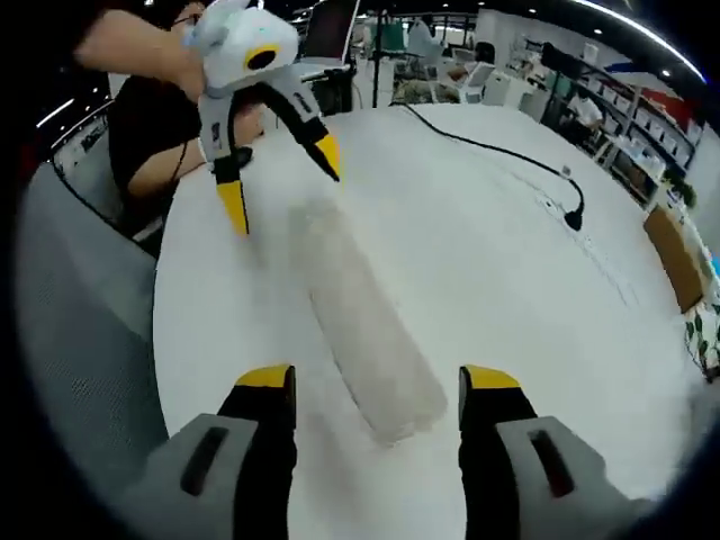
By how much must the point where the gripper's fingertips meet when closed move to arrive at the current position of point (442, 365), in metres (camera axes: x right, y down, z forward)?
(0.048, 0.031, 0.053)

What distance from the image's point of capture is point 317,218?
0.296 metres

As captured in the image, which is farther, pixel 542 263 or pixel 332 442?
pixel 542 263

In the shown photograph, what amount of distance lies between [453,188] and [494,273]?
0.165m

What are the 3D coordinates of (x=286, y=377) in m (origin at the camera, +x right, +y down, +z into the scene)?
(-0.037, 0.049, 0.088)

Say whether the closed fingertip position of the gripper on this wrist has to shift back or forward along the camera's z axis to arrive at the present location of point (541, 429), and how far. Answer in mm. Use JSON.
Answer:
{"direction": "back", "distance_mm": 80}

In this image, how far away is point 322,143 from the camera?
194 millimetres

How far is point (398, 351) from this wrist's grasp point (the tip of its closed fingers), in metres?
0.066

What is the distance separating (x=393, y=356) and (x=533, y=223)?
0.952 ft

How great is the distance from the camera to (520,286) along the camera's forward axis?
22.9 cm

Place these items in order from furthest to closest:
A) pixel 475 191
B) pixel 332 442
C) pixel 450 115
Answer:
1. pixel 450 115
2. pixel 475 191
3. pixel 332 442

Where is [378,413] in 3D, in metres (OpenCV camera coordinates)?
(0.005, 0.116, 0.156)

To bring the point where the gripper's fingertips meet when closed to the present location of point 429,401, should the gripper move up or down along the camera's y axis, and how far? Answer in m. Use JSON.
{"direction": "down", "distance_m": 0.055}

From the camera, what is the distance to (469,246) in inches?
10.46

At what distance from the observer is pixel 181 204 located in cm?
34.2

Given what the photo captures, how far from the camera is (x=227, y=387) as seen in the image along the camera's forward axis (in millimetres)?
162

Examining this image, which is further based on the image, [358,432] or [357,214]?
[357,214]

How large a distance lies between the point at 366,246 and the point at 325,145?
11.8cm

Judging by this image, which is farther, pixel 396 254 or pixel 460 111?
pixel 460 111

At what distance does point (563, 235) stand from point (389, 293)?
300mm

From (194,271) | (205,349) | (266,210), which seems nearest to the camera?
(205,349)

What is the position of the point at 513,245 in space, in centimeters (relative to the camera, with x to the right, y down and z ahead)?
(18.2, -2.2, 26.7)

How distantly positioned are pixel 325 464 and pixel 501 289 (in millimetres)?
234

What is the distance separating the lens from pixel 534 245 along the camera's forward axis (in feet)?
0.880

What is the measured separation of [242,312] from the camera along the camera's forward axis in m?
0.211

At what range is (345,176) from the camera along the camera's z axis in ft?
1.187

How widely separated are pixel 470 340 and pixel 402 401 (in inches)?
3.24
